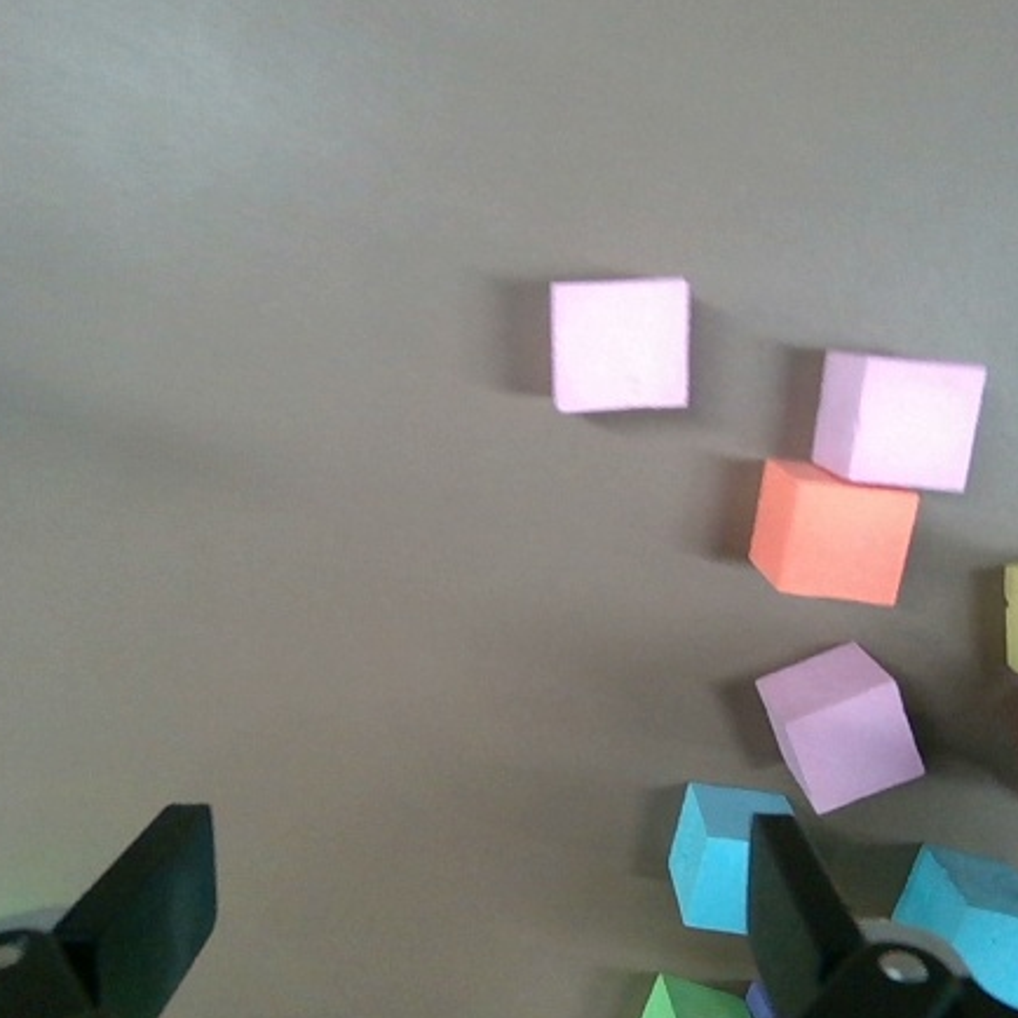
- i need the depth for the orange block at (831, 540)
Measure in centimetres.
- 46.0 cm
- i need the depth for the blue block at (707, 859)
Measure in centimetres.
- 50.6 cm
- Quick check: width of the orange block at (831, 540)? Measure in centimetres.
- 8.0 cm
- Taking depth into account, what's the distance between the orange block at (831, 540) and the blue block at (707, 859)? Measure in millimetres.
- 193 mm
